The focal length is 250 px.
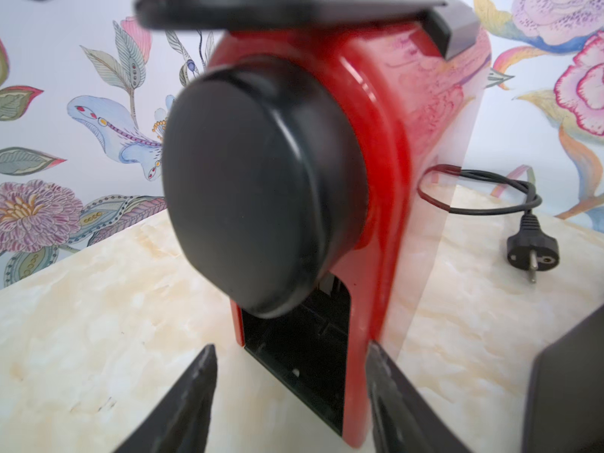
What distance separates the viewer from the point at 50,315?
21.9 centimetres

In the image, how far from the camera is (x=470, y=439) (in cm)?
16.4

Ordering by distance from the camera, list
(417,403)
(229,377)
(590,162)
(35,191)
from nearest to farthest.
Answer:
1. (417,403)
2. (229,377)
3. (35,191)
4. (590,162)

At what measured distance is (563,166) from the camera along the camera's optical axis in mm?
330

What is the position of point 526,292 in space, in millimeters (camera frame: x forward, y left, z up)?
(247, -208, -57)

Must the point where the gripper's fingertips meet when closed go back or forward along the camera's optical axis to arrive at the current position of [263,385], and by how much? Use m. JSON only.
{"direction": "forward", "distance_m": 0.085}

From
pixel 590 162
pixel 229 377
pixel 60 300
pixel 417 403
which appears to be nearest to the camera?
pixel 417 403

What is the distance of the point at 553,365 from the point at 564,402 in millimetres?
30

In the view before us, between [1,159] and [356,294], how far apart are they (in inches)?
14.89

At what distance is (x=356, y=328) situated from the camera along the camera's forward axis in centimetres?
10.5

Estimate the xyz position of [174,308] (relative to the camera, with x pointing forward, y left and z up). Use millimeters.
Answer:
(227, 116, -69)

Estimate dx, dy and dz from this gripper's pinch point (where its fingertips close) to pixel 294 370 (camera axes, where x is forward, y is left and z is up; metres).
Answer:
(0.085, 0.002, -0.047)

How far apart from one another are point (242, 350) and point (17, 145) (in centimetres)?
31.3

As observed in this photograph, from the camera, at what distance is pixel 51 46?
0.244m

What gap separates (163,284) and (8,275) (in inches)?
8.46

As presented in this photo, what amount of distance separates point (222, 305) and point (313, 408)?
109mm

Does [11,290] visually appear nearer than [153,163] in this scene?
Yes

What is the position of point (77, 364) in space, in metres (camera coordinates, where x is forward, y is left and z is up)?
(0.190, 0.172, -0.099)

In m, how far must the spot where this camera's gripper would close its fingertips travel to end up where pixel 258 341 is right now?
0.109

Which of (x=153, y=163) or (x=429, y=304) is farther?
(x=153, y=163)

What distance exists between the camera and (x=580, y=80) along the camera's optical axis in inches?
11.39

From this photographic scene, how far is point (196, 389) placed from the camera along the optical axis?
7.2cm

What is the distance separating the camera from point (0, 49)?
22.0 cm

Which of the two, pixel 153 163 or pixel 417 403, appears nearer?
pixel 417 403

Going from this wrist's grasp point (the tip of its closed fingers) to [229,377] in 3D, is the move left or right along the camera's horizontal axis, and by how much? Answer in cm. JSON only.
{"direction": "left", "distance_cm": 5.0}

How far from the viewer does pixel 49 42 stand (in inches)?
9.53

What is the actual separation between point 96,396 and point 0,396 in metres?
0.069
